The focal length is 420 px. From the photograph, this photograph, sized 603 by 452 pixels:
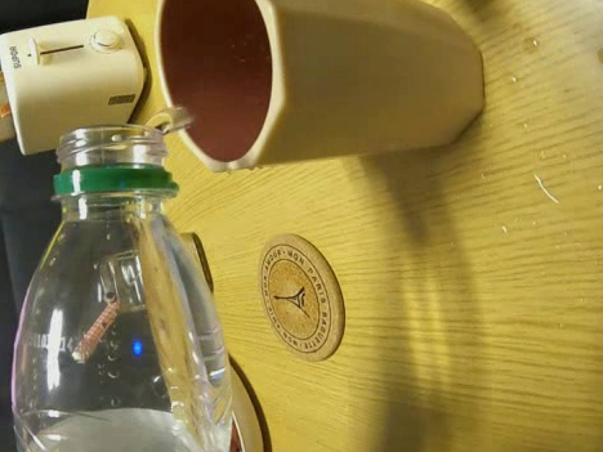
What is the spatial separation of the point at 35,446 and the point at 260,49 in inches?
7.36

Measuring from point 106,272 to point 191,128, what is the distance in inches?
3.59

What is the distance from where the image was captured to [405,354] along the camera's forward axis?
223 millimetres

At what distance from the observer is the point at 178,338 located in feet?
0.304

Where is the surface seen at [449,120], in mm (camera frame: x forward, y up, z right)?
(164, 50, 65)

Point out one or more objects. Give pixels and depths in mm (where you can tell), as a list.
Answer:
- clear plastic bottle (121, 362)
- wooden table (535, 323)
- round cork coaster (300, 296): 293 mm
- beige cup (327, 72): 112 mm

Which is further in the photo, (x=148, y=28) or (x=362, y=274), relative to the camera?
(x=148, y=28)

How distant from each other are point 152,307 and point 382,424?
210 millimetres

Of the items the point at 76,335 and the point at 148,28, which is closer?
the point at 76,335

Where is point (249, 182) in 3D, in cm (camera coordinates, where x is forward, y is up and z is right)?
(33.1, 3.9, -4.0)

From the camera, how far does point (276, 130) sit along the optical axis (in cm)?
11.7

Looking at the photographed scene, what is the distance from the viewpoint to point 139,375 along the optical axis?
8.4 centimetres

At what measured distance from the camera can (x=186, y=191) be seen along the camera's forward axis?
42.9 cm

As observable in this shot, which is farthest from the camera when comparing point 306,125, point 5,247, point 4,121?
point 5,247

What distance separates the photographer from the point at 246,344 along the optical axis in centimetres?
38.1

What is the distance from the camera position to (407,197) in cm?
21.1

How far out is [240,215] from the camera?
0.350 meters

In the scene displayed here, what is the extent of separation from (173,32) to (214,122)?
4.8 cm
